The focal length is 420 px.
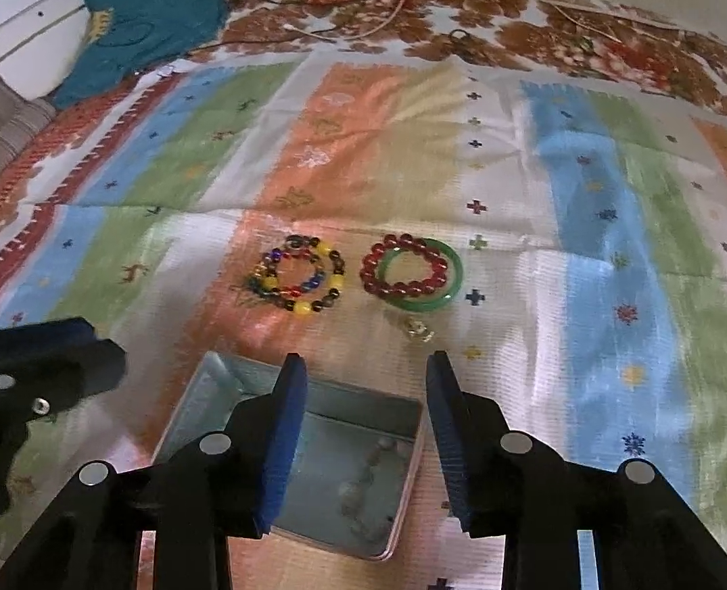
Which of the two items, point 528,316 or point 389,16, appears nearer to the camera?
point 528,316

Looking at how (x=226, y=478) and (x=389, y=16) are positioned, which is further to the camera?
(x=389, y=16)

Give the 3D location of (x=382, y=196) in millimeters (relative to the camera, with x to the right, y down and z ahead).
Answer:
(19, -99, 411)

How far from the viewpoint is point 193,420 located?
9.25 inches

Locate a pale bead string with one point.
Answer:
[361, 486]

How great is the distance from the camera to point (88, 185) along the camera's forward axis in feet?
1.55

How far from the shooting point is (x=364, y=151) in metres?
0.46

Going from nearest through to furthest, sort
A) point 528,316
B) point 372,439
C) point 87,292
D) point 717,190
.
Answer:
1. point 372,439
2. point 528,316
3. point 87,292
4. point 717,190

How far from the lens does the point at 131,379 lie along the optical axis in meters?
0.29

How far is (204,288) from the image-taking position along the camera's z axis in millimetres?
354

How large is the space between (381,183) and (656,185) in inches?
13.64

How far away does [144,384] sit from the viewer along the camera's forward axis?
0.958ft

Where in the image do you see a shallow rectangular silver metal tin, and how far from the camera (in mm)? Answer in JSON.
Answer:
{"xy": [237, 375], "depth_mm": 264}

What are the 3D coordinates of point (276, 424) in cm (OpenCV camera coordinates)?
(-1.9, 2.9, 8.8)

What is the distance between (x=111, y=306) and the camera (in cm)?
34.6

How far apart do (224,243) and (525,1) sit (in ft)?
2.66

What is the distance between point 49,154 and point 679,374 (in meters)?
0.92

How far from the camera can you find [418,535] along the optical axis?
0.732 ft

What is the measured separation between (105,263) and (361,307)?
27.8 centimetres

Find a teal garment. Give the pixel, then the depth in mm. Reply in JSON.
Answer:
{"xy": [145, 8], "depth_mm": 707}
